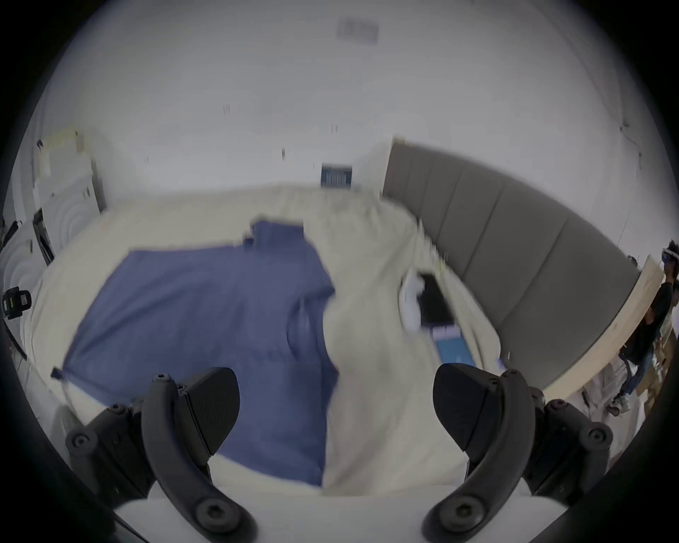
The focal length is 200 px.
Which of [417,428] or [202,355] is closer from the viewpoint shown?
[417,428]

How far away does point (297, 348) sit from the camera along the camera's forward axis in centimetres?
32.7

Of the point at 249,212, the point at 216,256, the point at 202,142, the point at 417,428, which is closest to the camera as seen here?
the point at 417,428

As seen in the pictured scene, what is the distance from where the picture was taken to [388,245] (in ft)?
1.946

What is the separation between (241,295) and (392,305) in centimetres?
32.7

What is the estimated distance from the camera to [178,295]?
36.7cm

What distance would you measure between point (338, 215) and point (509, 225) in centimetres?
57.3

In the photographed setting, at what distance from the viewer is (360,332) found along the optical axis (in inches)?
14.27

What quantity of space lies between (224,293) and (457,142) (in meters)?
1.462

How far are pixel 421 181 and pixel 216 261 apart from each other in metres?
0.707

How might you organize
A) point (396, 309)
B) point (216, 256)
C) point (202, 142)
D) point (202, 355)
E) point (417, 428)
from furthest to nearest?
point (202, 142)
point (216, 256)
point (396, 309)
point (202, 355)
point (417, 428)

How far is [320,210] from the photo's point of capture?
77.9cm

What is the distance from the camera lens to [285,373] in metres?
0.288

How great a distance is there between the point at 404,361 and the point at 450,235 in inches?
14.20

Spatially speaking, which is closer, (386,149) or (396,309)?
(396,309)

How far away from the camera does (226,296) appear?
392 millimetres

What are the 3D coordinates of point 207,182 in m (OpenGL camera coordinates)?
(-0.800, 0.543, -0.967)

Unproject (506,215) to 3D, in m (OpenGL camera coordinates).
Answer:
(0.337, 0.114, -0.303)

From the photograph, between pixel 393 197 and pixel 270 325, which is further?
pixel 393 197

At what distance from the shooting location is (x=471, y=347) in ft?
1.064

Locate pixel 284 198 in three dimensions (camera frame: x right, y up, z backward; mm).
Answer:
(-257, 342, -878)

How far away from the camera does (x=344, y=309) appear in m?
0.399

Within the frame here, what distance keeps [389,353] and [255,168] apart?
3.717 feet
